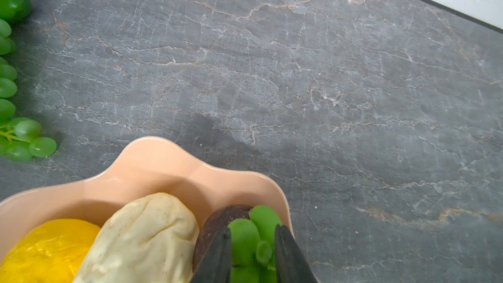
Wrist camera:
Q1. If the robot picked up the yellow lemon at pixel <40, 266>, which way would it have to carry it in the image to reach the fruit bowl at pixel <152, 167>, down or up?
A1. up

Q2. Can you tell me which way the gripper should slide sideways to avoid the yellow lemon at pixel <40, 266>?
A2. right

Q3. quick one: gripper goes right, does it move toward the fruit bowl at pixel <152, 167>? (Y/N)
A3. N

